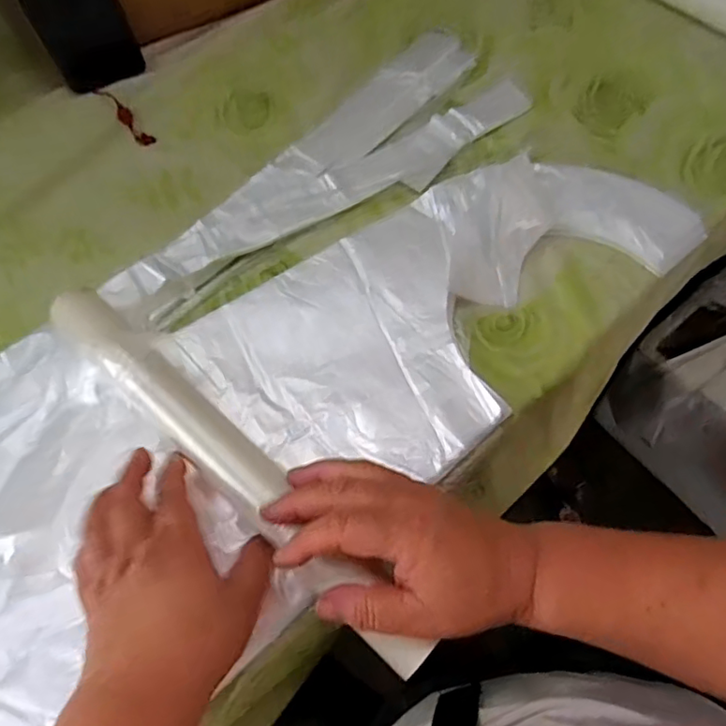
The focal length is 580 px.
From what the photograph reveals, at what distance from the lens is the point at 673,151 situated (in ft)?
1.831

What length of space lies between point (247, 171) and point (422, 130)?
6.72 inches

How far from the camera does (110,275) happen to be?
0.516 metres

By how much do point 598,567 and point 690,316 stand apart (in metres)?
0.758

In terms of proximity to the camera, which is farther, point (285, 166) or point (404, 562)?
point (285, 166)

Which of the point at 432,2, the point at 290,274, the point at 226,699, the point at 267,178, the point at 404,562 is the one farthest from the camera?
the point at 432,2

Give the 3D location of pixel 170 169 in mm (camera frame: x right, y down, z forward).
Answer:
(-178, -178, 575)

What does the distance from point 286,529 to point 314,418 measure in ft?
0.319

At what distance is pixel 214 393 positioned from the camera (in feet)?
1.468

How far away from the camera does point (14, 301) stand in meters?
0.515

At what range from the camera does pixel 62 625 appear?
0.375 m

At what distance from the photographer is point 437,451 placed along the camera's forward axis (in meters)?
0.410

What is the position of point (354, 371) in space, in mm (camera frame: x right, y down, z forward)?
(-5, 8, 451)

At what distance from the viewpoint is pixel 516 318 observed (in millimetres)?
476

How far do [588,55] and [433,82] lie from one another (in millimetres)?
167

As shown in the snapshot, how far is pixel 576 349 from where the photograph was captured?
1.484ft

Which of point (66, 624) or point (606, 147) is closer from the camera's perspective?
point (66, 624)

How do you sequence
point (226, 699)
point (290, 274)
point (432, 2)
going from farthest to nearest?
point (432, 2) → point (290, 274) → point (226, 699)

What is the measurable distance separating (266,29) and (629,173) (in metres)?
0.404

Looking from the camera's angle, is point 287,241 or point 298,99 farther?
point 298,99

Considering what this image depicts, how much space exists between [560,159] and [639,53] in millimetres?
171

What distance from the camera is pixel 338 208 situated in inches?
21.22

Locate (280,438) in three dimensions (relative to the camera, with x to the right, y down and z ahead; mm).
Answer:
(-60, 58, 428)
